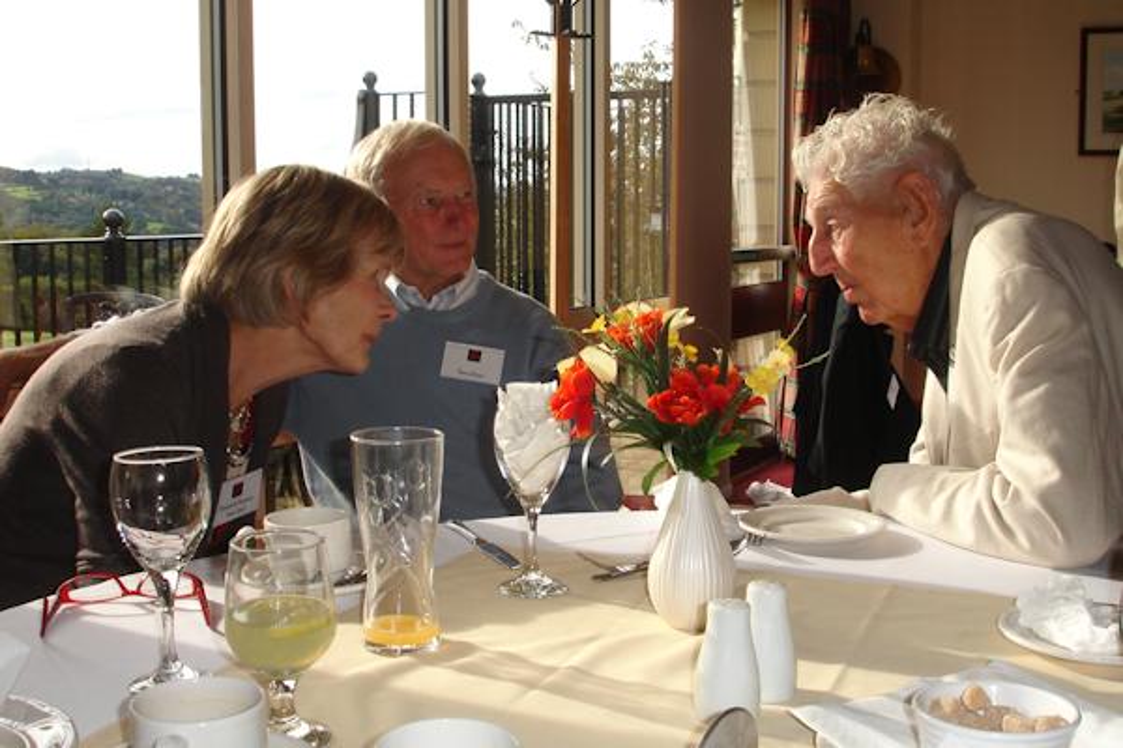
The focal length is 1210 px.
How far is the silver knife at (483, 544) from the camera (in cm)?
154.5
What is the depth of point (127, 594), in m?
1.377
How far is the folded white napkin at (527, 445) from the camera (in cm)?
143.8
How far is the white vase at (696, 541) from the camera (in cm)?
127.5
